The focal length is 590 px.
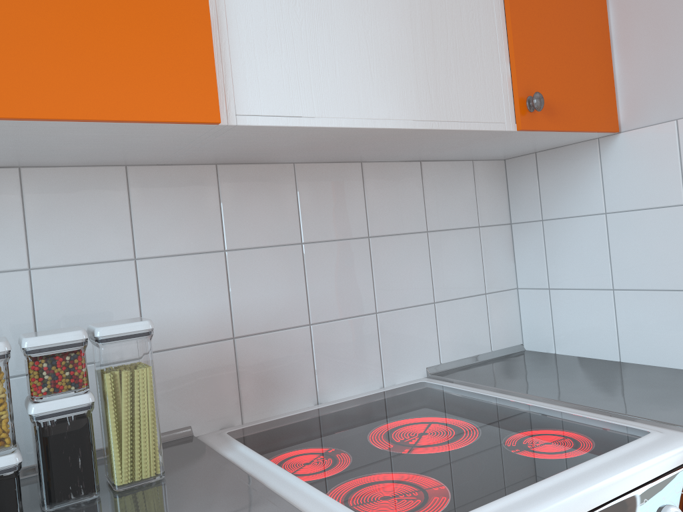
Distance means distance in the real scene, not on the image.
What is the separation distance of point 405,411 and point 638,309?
63 cm

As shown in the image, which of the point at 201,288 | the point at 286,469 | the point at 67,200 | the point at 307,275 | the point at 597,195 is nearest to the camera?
the point at 286,469

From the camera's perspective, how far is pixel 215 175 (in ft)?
4.10

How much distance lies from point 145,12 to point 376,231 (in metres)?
0.79

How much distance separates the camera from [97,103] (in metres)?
0.79

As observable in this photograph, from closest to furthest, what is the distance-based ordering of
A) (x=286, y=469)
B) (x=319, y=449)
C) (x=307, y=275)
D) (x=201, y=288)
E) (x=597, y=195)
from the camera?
(x=286, y=469)
(x=319, y=449)
(x=201, y=288)
(x=307, y=275)
(x=597, y=195)

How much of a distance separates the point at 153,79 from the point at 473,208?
104cm

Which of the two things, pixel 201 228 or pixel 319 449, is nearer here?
pixel 319 449

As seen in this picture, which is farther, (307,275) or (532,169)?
(532,169)

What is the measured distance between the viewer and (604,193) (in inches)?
56.6

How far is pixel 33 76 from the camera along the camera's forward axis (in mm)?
753

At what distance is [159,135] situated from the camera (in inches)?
36.3

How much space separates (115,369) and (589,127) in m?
1.11

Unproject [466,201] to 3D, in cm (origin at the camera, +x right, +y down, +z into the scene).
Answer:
(39, -13, 161)

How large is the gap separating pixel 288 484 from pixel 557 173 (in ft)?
3.55

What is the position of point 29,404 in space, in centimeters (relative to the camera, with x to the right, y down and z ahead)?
(-44, 23, 88)

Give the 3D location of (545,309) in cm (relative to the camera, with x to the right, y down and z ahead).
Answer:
(61, 16, 161)

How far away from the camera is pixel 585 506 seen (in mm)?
783

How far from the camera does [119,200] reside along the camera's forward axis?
115 centimetres

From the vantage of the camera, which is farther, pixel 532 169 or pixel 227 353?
pixel 532 169

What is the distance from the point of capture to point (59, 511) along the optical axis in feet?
2.87

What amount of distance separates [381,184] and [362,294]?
0.28m

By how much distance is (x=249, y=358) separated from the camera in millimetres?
1270
